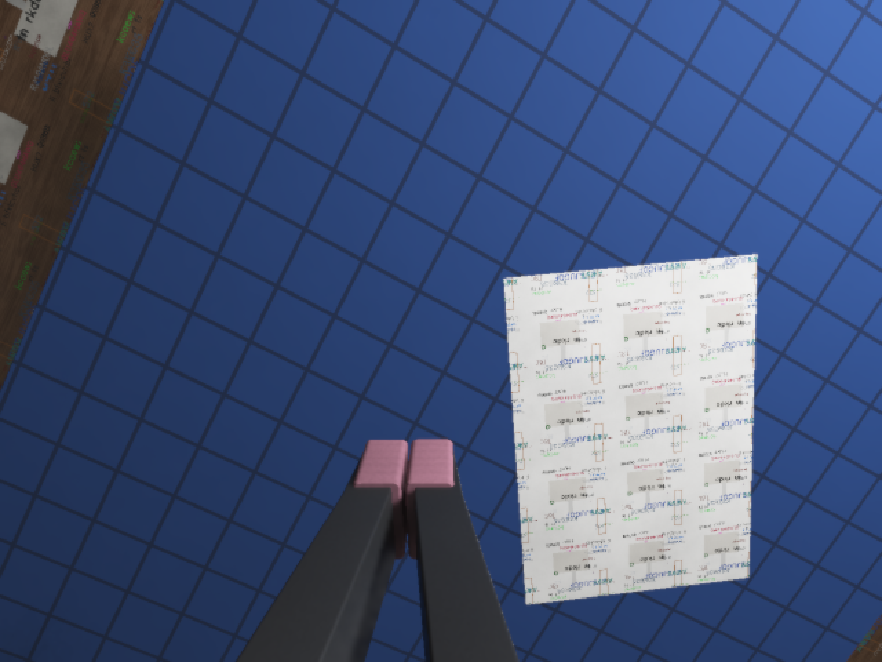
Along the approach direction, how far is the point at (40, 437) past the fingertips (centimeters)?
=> The approach-axis offset between the TCP and the point at (40, 437) is 19 centimeters.
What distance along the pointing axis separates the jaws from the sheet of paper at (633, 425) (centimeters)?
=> In the gripper's forward direction, the gap from the tips to the sheet of paper at (633, 425) measures 22 centimeters.
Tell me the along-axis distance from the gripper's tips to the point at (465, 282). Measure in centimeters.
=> Looking down the gripper's axis, the fingertips are behind the point at (465, 282) by 23 centimeters.
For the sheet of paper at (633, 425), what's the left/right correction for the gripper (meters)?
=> Relative to the jaws, the side-to-side position of the sheet of paper at (633, 425) is 0.17 meters to the right.
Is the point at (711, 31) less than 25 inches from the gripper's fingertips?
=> Yes
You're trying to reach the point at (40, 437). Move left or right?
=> To grasp the point at (40, 437), the jaws have to slide left.
